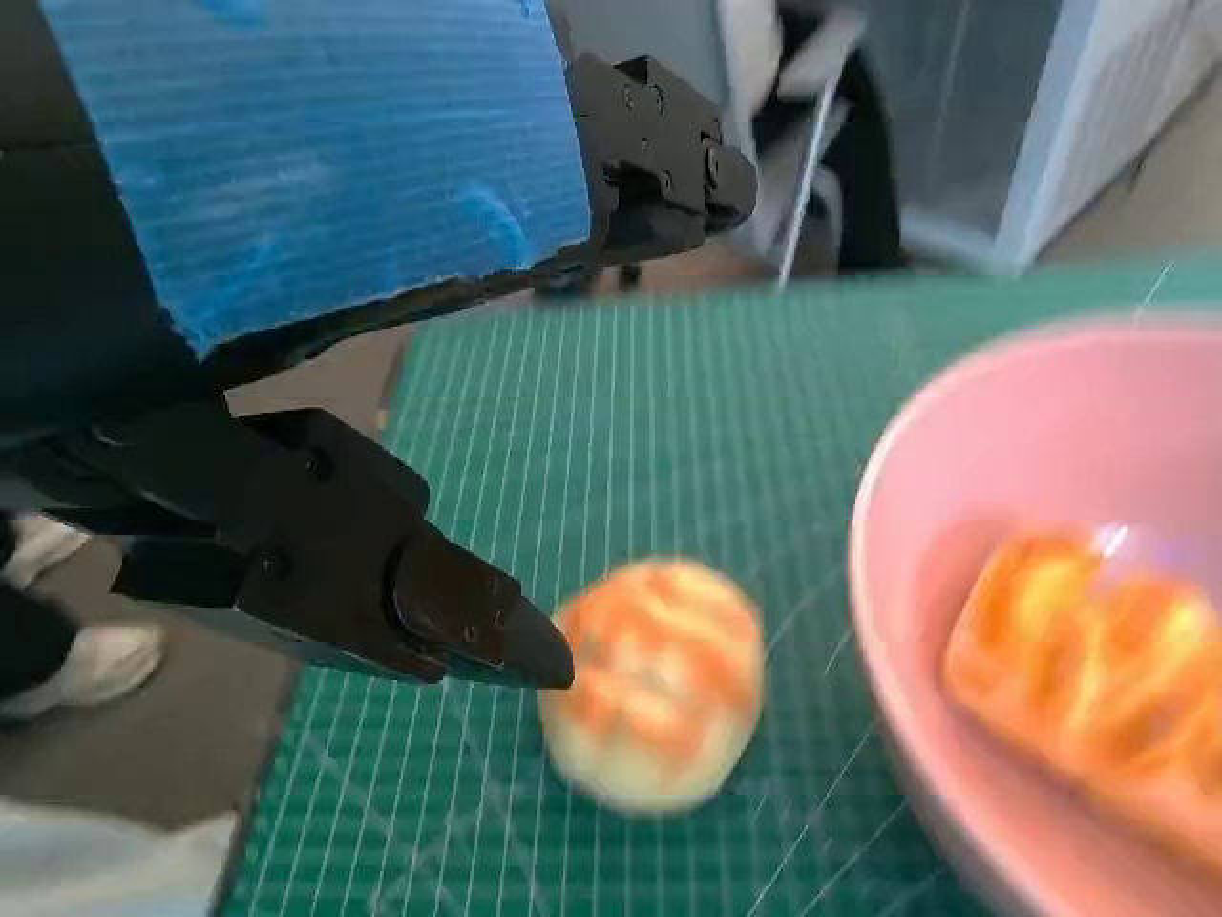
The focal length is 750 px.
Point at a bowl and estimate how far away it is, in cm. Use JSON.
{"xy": [1089, 421], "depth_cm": 24.0}
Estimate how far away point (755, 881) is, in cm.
21.9
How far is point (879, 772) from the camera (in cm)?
23.6
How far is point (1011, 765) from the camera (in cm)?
21.2
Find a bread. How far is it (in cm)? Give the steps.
Location: (652, 726)
Edge pixels: (652, 560), (652, 812)
Size in the image = 812 − 560 = 252 px
Physical size ≈ 7.6 cm
Distance = focal length × physical size ÷ size in the image = 750 × 7.6 ÷ 252 = 22.6 cm
